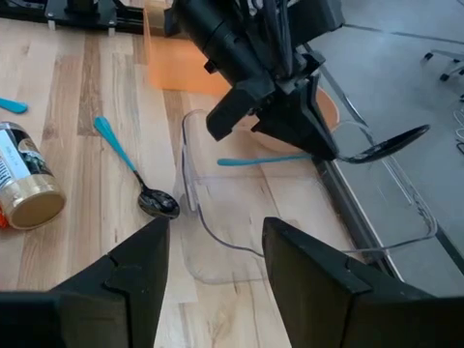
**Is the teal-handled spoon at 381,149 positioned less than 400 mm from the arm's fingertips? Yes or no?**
Yes

